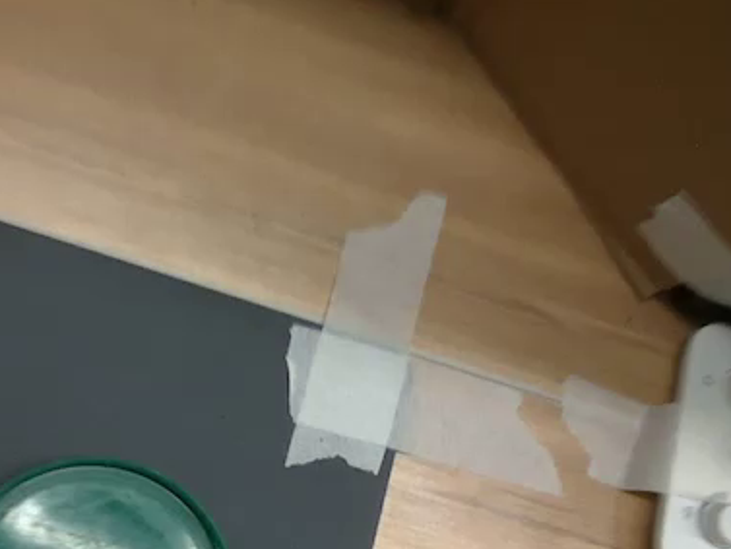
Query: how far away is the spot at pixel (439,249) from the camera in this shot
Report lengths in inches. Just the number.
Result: 16.0
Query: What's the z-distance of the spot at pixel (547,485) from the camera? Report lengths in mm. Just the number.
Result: 401
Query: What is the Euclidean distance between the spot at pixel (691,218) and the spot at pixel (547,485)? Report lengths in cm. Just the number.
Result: 10.0
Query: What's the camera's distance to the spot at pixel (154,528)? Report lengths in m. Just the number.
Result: 0.359
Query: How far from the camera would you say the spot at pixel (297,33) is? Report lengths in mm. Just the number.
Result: 406
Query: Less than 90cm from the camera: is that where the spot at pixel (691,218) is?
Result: yes
